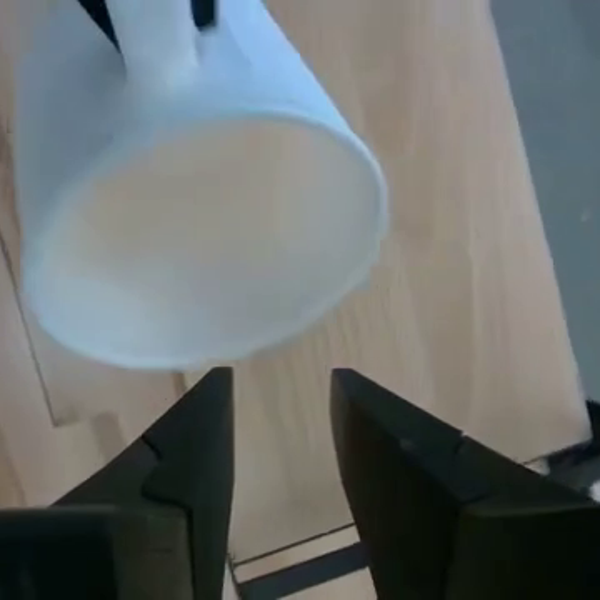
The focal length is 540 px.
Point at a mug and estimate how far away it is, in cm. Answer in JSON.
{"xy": [197, 234], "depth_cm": 15.0}
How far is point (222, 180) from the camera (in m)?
0.14
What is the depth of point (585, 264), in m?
1.39
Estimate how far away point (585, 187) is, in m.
1.38
